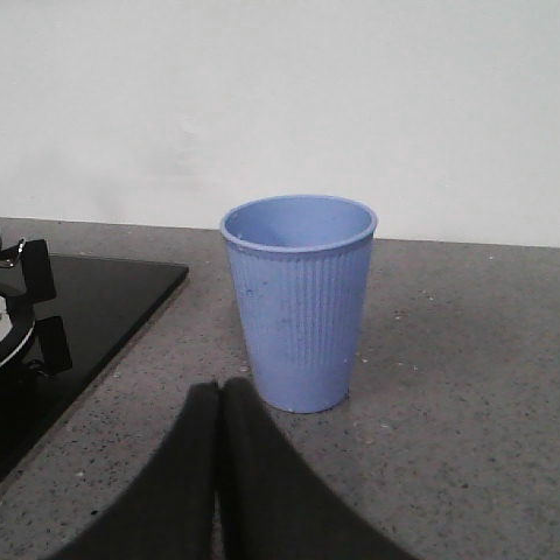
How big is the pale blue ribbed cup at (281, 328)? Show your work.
True size ≈ 12.3 cm
Edges: (270, 403), (303, 195)
Size in pixels = √((303 − 270)² + (403 − 195)²) = 211 px
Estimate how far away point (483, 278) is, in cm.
45.5
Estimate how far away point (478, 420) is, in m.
0.31
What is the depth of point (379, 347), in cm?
37.8
